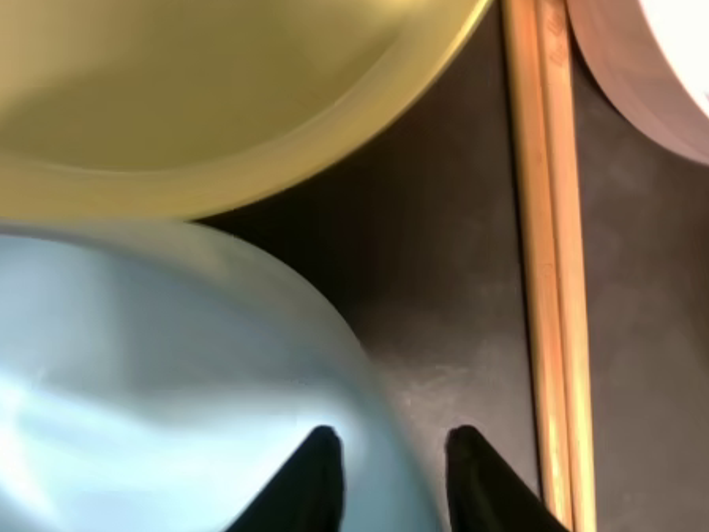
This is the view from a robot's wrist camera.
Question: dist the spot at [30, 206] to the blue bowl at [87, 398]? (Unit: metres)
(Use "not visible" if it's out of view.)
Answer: 0.05 m.

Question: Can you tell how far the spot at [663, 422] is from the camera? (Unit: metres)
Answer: 0.14 m.

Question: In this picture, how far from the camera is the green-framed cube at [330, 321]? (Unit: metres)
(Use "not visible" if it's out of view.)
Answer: not visible

